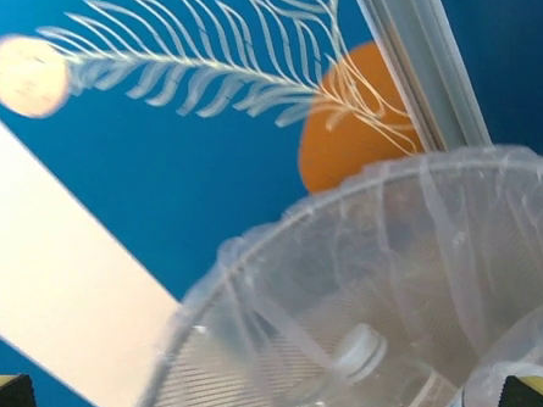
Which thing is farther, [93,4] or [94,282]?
[94,282]

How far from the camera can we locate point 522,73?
0.307 metres

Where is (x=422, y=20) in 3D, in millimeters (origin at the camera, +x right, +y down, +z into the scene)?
(107, -129, 347)

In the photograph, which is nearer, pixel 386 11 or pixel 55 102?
pixel 55 102

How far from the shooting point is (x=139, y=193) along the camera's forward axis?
362mm

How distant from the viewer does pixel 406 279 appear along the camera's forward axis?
0.318 meters

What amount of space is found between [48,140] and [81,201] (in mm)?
49

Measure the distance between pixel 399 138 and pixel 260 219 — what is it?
13.8 cm

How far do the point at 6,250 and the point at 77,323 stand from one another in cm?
8.3

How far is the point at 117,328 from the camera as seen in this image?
399mm

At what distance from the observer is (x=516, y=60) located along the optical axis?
0.997ft

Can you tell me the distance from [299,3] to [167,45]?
0.323 feet

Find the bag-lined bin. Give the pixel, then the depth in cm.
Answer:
(239, 304), 30.4 cm

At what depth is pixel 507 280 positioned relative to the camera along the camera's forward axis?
281 mm

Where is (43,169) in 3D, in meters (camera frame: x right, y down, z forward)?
(-0.161, -0.023, 0.335)

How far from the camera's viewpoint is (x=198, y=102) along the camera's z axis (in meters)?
0.351

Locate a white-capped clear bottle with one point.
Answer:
[361,364]

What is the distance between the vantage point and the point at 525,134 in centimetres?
34.6
